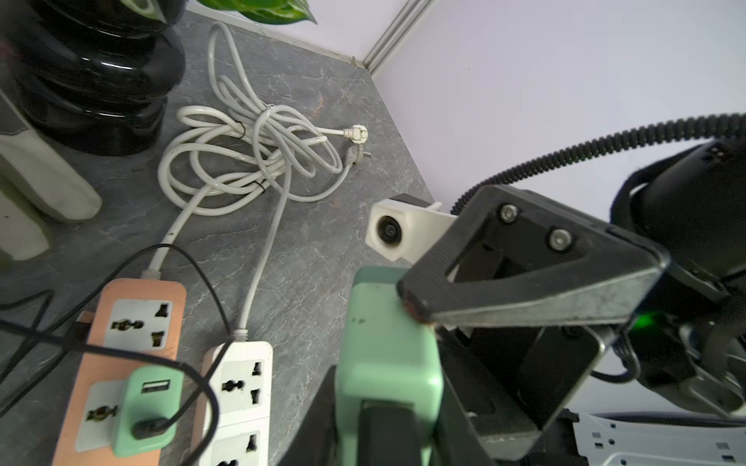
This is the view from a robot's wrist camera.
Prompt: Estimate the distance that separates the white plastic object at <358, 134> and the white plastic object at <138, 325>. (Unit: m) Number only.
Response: 0.392

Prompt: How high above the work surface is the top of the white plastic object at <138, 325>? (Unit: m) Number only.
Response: 0.030

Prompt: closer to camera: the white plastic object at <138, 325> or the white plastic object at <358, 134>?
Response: white plastic object at <138, 325>

